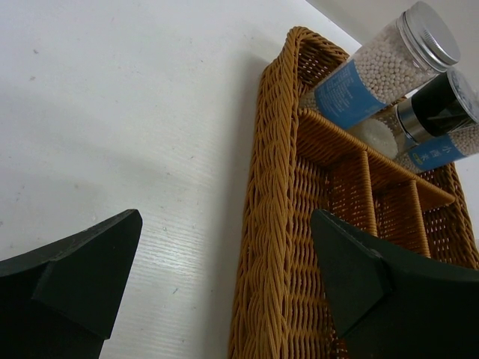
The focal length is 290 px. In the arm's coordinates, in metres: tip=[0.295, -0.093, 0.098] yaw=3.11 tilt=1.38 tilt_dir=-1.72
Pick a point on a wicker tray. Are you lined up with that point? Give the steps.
Wicker tray: at (310, 166)
Spot straight below the gripper: (165, 250)
Gap right in the picture ≈ 0.146 m
Gap up in the picture ≈ 0.108 m
Picture right, in the arm's axes = (cos(yaw), sin(yaw)) = (cos(3.11), sin(3.11)) = (-1.000, 0.032)
Picture up, in the arm's axes = (-sin(yaw), cos(yaw)) = (-0.032, -1.000)
Move = gap right × picture right + gap up × picture up = 0.146 × (-1.000, 0.032) + 0.108 × (-0.032, -1.000) = (-0.149, -0.103) m
New position = tip + move = (0.295, -0.093) + (-0.149, -0.103) = (0.146, -0.196) m
Length of the move = √((-0.149)² + (-0.103)²) = 0.181 m
Lined up (within 0.02 m)? 0.181 ≥ 0.02, so no
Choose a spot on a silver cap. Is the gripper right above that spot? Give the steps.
Silver cap: at (429, 37)
Spot straight below the gripper: (165, 250)
Gap right in the picture ≈ 0.127 m
Gap up in the picture ≈ 0.139 m
Picture right, in the arm's axes = (cos(yaw), sin(yaw)) = (cos(3.11), sin(3.11)) = (-1.000, 0.032)
Picture up, in the arm's axes = (-sin(yaw), cos(yaw)) = (-0.032, -1.000)
Move = gap right × picture right + gap up × picture up = 0.127 × (-1.000, 0.032) + 0.139 × (-0.032, -1.000) = (-0.131, -0.135) m
New position = tip + move = (0.295, -0.093) + (-0.131, -0.135) = (0.164, -0.228) m
Length of the move = √((-0.131)² + (-0.135)²) = 0.188 m
Lined up (within 0.02 m)? 0.188 ≥ 0.02, so no
